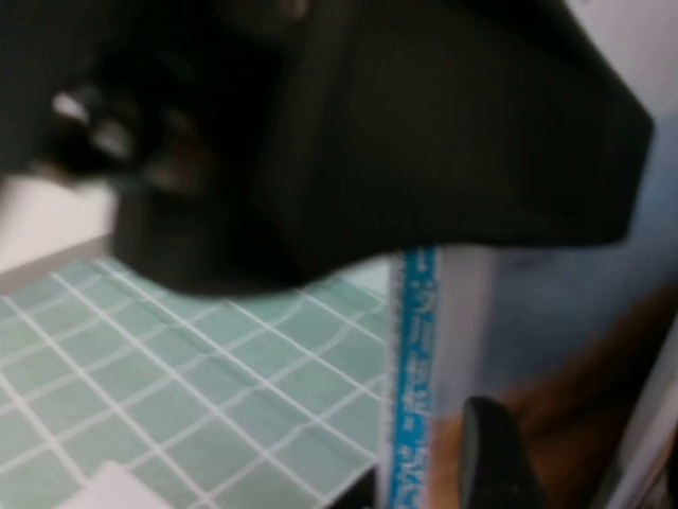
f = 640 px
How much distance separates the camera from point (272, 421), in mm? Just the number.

380

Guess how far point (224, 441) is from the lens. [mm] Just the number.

367

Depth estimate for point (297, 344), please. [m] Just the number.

0.444

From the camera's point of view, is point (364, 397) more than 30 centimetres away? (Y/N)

Y.

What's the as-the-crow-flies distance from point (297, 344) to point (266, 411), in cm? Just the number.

6.7

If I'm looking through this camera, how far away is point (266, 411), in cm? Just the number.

38.7

